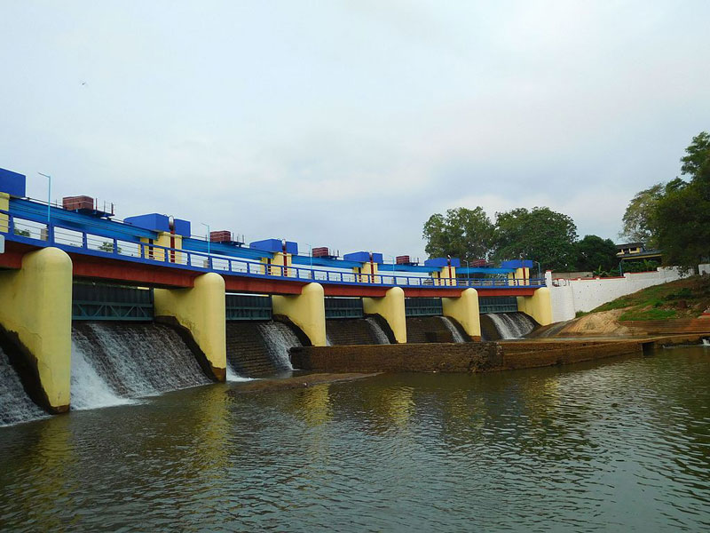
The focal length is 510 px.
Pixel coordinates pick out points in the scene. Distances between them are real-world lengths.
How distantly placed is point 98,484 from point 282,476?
10.1 ft

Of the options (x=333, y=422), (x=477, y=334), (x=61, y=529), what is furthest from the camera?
(x=477, y=334)

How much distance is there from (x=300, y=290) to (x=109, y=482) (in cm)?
2384

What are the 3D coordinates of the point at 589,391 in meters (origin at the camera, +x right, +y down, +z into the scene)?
(7.70, 4.09, 16.81)

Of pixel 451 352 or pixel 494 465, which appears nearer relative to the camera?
pixel 494 465

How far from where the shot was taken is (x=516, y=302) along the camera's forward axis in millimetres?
56562

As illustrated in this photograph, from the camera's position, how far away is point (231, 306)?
30219mm

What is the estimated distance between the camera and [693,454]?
920cm

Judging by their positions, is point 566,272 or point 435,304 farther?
point 566,272

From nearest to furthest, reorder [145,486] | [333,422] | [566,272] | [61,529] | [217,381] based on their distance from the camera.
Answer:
[61,529] < [145,486] < [333,422] < [217,381] < [566,272]

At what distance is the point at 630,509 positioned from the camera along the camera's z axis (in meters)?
6.94

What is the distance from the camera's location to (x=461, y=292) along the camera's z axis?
1849 inches

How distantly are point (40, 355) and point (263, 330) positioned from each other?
15996 millimetres

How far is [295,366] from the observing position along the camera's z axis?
29.1 m

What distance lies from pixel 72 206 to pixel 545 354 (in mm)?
24021

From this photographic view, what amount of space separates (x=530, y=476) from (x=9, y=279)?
53.3 ft

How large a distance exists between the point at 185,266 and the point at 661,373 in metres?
20.8

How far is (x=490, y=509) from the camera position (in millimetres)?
7098

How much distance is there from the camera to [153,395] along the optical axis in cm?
1948

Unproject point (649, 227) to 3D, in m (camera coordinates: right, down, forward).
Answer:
(33.15, -4.35, 57.78)

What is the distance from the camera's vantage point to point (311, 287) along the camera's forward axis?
32281mm

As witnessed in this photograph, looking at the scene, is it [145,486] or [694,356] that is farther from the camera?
[694,356]

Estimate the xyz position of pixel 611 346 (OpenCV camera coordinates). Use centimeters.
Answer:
(1455, 450, 2905)
